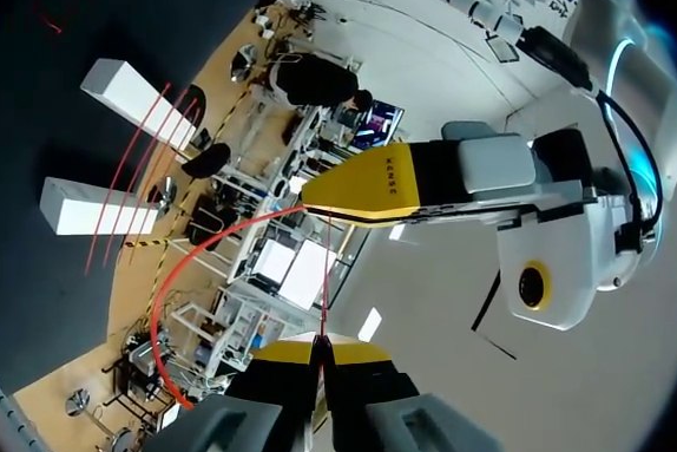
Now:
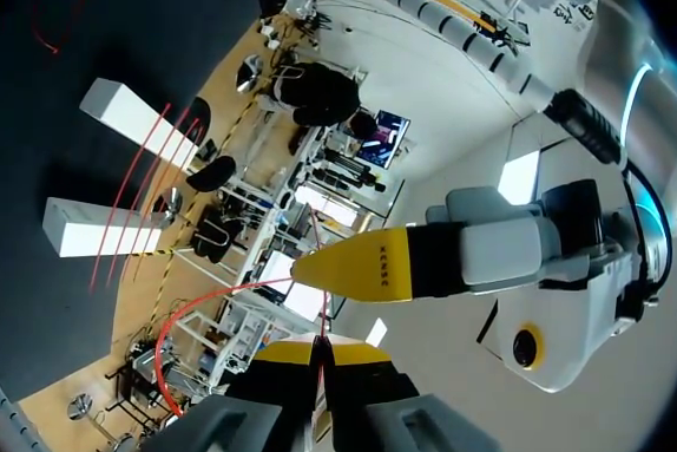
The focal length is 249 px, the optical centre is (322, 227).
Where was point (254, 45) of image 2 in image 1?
[248, 35]
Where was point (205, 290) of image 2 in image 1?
[200, 281]
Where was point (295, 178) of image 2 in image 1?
[289, 166]
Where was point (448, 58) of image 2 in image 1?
[442, 49]
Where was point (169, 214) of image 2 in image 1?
[163, 203]
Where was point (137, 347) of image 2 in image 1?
[133, 340]
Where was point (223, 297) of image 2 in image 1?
[218, 289]
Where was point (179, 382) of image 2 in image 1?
[176, 375]
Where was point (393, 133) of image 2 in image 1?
[387, 123]
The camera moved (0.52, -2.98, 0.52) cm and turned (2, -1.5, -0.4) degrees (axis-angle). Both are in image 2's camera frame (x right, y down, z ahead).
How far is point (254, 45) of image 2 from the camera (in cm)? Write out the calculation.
Match in image 1: (248, 35)
Lens distortion: too large to triangulate
Estimated depth ~ 159.0 cm
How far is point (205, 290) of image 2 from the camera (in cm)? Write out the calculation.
Match in image 1: (200, 281)
Lens distortion: too large to triangulate
Estimated depth ~ 324.9 cm
